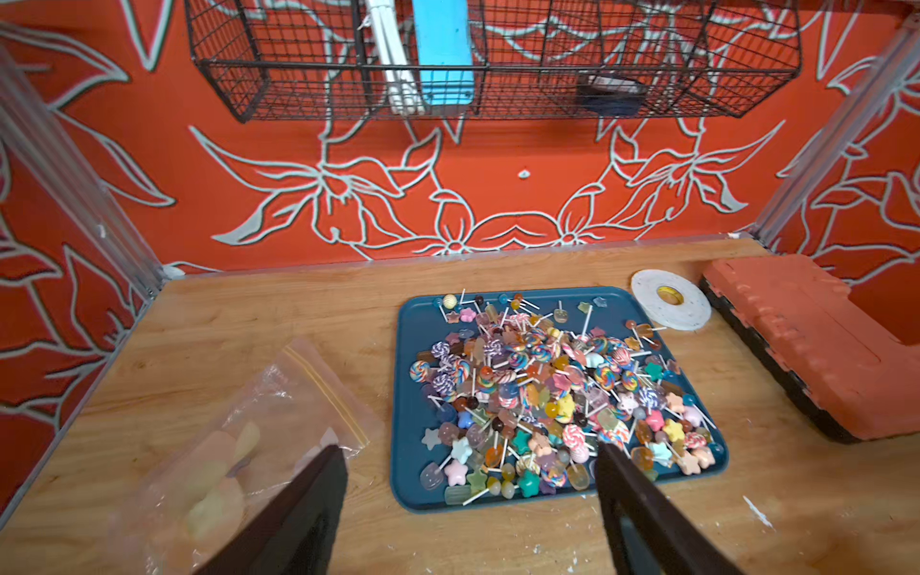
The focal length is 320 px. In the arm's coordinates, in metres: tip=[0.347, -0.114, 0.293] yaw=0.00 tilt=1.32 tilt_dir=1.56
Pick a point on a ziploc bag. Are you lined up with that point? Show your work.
Ziploc bag: pixel (295, 412)
Going straight down, the gripper lands: below the image
Error right in the image ≈ -0.183 m
Error up in the image ≈ 0.146 m
Image right, in the arm's axes = (cos(yaw), sin(yaw)) = (cos(0.00), sin(0.00)) = (1.000, 0.000)
Image up, in the arm's axes = (-sin(yaw), cos(yaw)) = (0.000, 1.000)
Move = error right × image right + error up × image up = -0.183 × (1.000, 0.000) + 0.146 × (0.000, 1.000) = (-0.183, 0.146) m
Target = tip + move = (0.347, -0.114) + (-0.183, 0.146) = (0.164, 0.032) m
Length of the move = √((-0.183)² + 0.146²) = 0.234 m
Lined up (within 0.02 m)? 0.234 ≥ 0.02, so no
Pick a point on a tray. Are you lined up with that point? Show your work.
Tray: pixel (423, 328)
Going straight down, the gripper lands: below the image
Error right in the image ≈ -0.048 m
Error up in the image ≈ 0.271 m
Image right, in the arm's axes = (cos(yaw), sin(yaw)) = (cos(0.00), sin(0.00)) = (1.000, 0.000)
Image up, in the arm's axes = (-sin(yaw), cos(yaw)) = (0.000, 1.000)
Move = error right × image right + error up × image up = -0.048 × (1.000, 0.000) + 0.271 × (0.000, 1.000) = (-0.048, 0.271) m
Target = tip + move = (0.347, -0.114) + (-0.048, 0.271) = (0.299, 0.157) m
Length of the move = √((-0.048)² + 0.271²) = 0.275 m
Lined up (within 0.02 m)? 0.275 ≥ 0.02, so no
